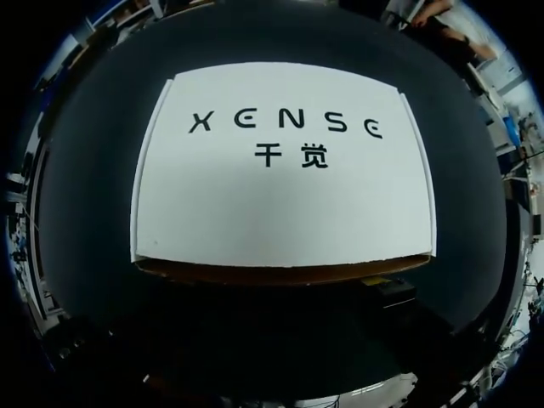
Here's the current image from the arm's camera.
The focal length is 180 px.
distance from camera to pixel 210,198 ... 9 centimeters.
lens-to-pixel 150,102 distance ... 14 centimeters.
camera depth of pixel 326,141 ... 10 centimeters.
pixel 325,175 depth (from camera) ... 9 centimeters.
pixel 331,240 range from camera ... 9 centimeters.
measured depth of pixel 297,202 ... 9 centimeters.
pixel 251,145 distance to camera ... 9 centimeters.
